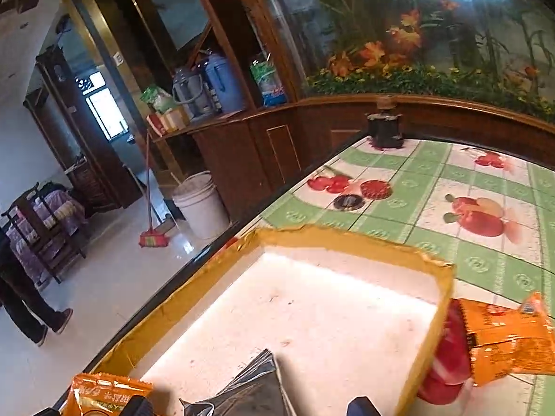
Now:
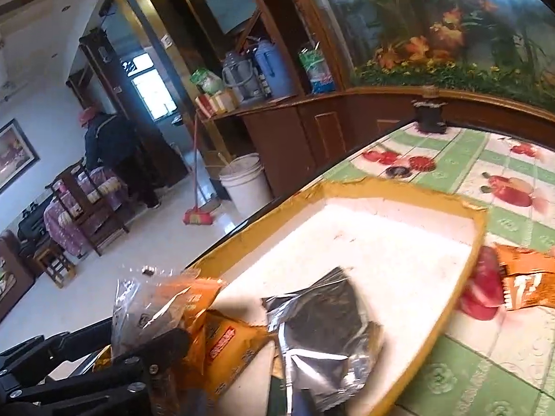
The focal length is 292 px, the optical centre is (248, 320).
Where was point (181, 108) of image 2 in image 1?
[132, 127]
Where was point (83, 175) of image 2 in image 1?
[39, 200]
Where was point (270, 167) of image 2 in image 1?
[222, 185]
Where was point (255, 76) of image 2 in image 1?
[205, 92]
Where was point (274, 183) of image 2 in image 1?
[227, 201]
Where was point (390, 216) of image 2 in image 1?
[336, 268]
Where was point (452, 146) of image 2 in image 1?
[410, 164]
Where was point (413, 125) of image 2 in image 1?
[367, 141]
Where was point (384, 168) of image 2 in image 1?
[332, 198]
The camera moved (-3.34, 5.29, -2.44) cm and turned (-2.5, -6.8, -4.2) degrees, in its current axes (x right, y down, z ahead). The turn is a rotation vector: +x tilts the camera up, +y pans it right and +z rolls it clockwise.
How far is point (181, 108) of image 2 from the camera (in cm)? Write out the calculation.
In image 1: (132, 127)
Lens distortion: too large to triangulate
Depth by eye ≈ 175.1 cm
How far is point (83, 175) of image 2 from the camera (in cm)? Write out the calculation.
In image 1: (39, 200)
Lens distortion: too large to triangulate
Depth by eye ≈ 239.2 cm
